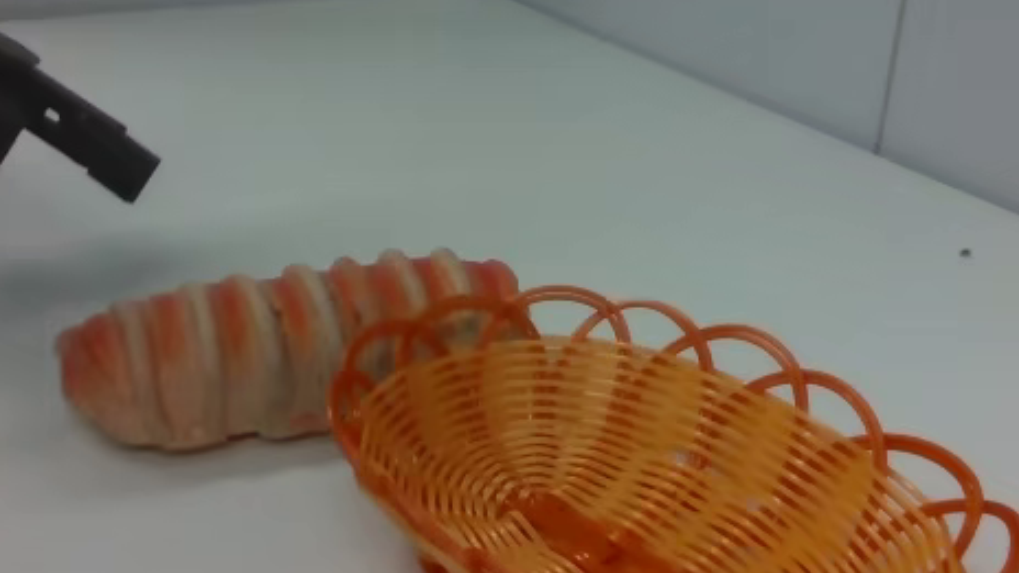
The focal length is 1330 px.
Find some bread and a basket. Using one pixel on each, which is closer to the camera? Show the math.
Bread: at (271, 352), depth ~ 37.9 cm
Basket: at (664, 508), depth ~ 33.8 cm
Comparison: 33.8 < 37.9
Closer: basket
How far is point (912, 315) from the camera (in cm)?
48.3
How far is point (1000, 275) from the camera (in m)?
0.519
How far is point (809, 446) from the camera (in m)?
0.331
